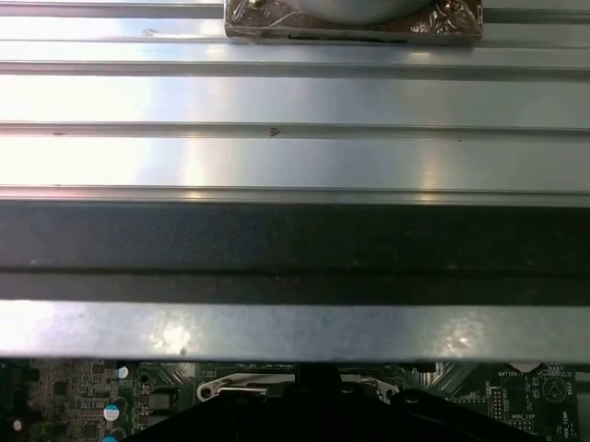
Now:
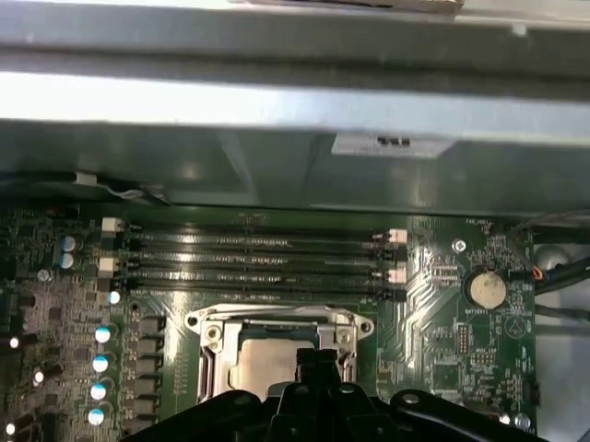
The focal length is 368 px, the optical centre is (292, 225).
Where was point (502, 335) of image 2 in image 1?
[540, 399]
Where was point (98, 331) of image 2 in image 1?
[106, 409]
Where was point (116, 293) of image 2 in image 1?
[124, 368]
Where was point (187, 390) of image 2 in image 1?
out of view
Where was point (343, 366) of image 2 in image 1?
hidden
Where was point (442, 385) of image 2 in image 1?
out of view
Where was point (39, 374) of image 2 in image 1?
out of view
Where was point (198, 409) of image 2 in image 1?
on the gripper
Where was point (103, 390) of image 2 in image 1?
out of view
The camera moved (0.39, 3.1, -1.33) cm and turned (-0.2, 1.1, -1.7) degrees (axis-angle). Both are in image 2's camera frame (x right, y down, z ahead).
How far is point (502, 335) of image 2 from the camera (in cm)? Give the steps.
In image 1: (540, 399)
Lens distortion: small
Without the rotation = (540, 399) rotated by (0.2, -1.1, 1.7) degrees = (524, 402)
Disparity in y = 402 - 335 = 67 px
Pixels from centre = 402 - 225 = 177 px
Depth = (focal length * move down - pixels from centre * move ahead) / disparity = (368 * 3.1 - 177 * (-1.33)) / 67 = (1140.8 - (-235.41)) / 67 = 1376.21 / 67 = 20.5 cm
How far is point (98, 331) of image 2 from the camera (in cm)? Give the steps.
In image 1: (106, 409)
Lens distortion: small
Without the rotation = (106, 409) rotated by (0.2, -1.1, 1.7) degrees = (92, 404)
Disparity in y = 404 - 331 = 73 px
Pixels from centre = 404 - 225 = 179 px
Depth = (focal length * move down - pixels from centre * move ahead) / disparity = (368 * 3.1 - 179 * (-1.33)) / 73 = (1140.8 - (-238.07)) / 73 = 1378.87 / 73 = 18.9 cm
